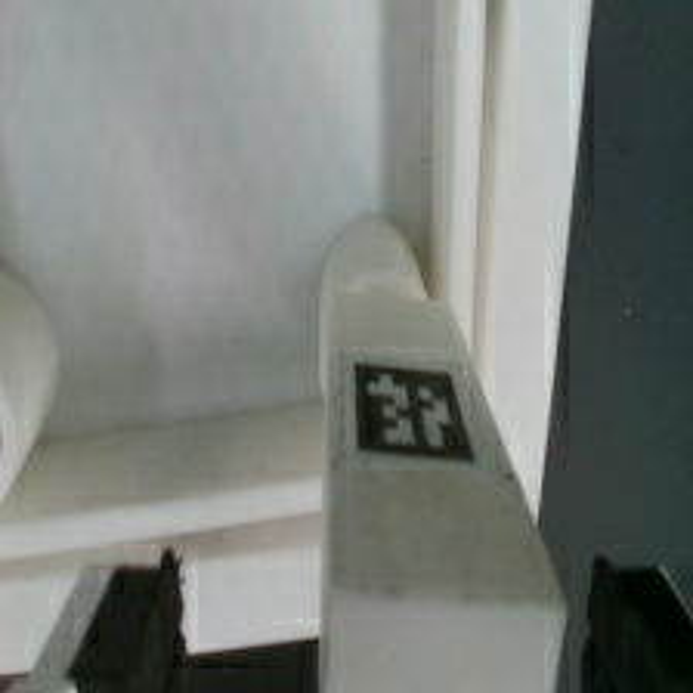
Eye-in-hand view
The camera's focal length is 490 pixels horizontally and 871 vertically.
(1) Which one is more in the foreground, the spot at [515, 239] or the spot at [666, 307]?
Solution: The spot at [515, 239].
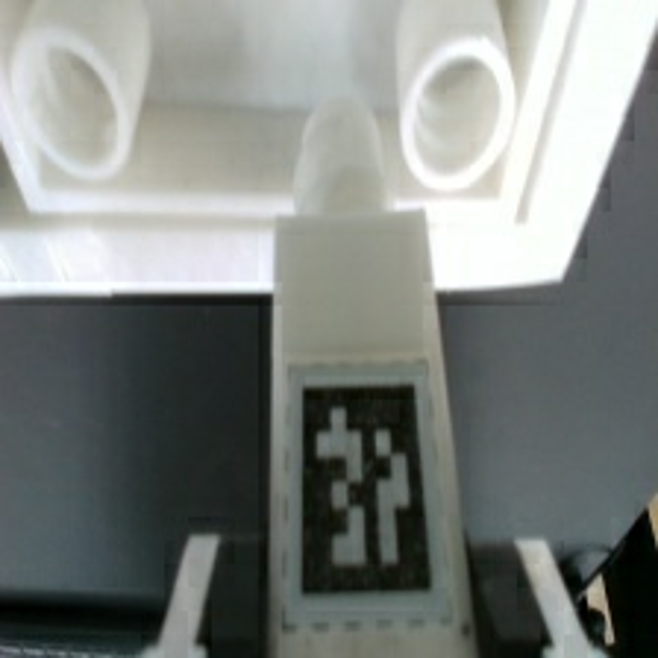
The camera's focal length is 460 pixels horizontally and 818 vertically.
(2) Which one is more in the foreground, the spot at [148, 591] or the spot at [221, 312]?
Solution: The spot at [221, 312].
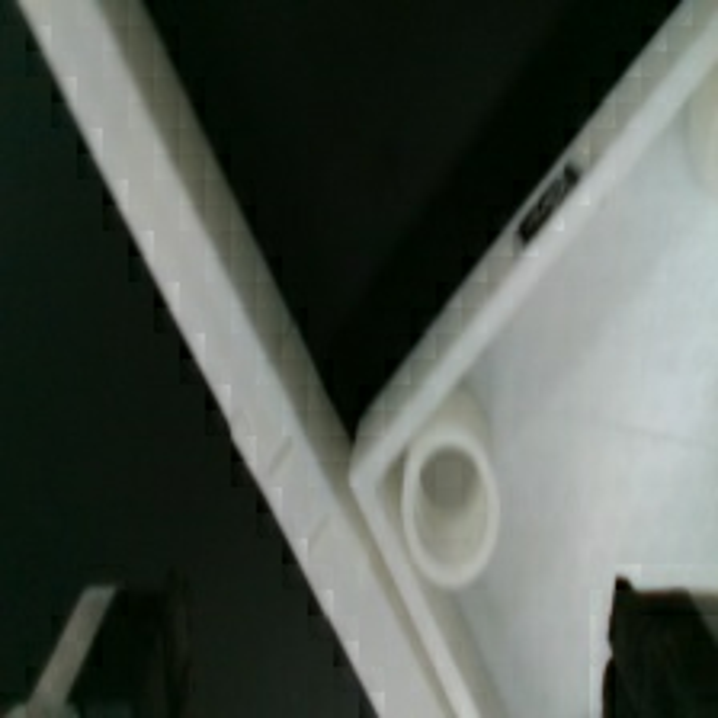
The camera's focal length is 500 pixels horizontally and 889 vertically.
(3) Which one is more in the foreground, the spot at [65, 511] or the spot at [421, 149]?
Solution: The spot at [421, 149].
